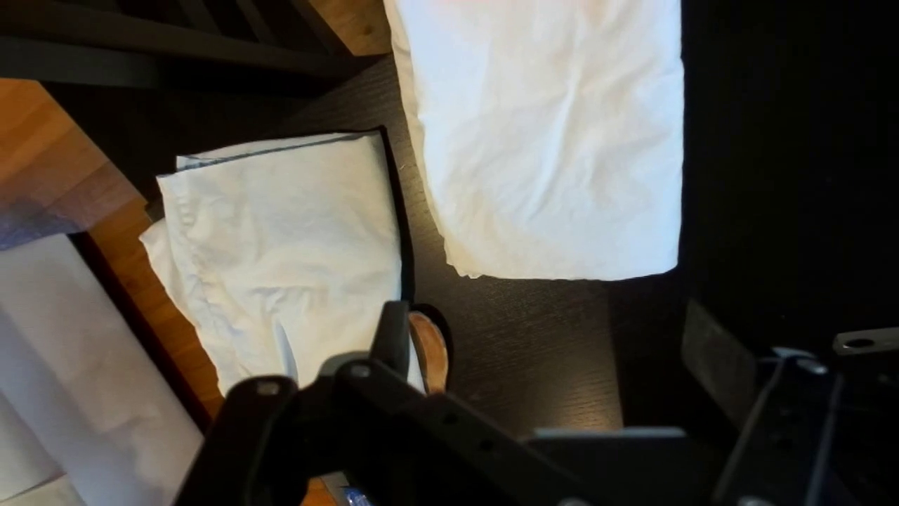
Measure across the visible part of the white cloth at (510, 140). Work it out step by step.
Physical size ≈ 18.4 cm
Edge pixels: (411, 140), (683, 140)
Apparent size = 683 − 411 = 272 px
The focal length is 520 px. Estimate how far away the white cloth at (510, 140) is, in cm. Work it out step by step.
Depth = focal length × physical size ÷ apparent size = 520 × 18.4 ÷ 272 = 35.2 cm
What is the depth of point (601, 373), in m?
0.467
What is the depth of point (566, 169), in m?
0.347
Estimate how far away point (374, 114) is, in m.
0.428
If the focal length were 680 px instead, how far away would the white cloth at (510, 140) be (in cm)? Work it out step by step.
Depth = focal length × physical size ÷ apparent size = 680 × 18.4 ÷ 272 = 46.0 cm
